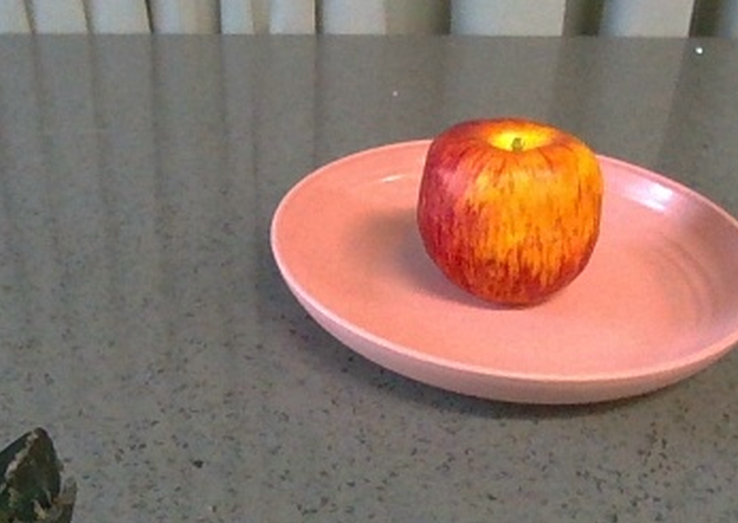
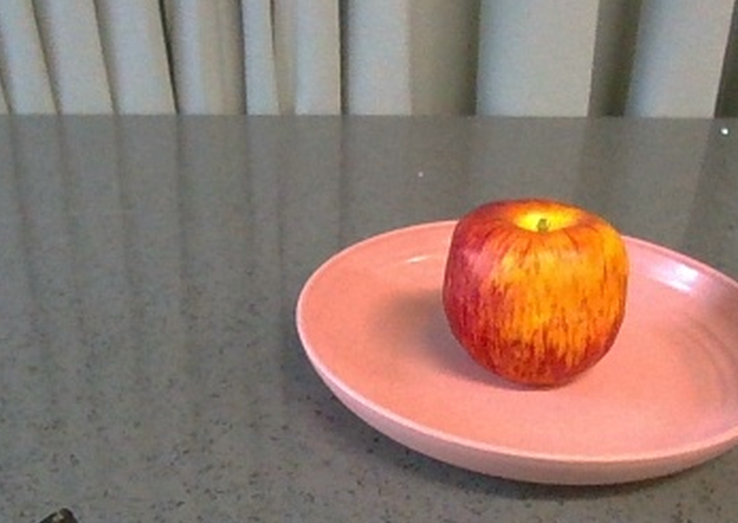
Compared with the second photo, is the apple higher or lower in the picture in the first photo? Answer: higher
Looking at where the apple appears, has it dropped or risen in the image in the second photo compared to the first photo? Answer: dropped
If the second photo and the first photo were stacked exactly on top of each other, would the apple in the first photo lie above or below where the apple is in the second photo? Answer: above
